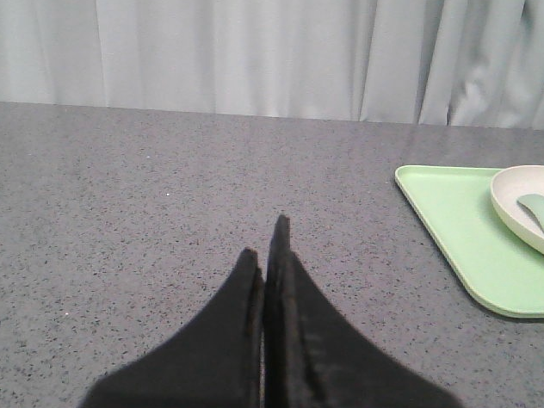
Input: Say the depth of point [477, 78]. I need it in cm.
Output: 73.2cm from the camera.
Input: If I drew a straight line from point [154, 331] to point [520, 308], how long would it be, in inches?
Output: That's roughly 12.1in.
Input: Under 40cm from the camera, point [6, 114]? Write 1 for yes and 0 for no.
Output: 0
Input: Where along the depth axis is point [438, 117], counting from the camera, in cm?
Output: 76.2cm from the camera.
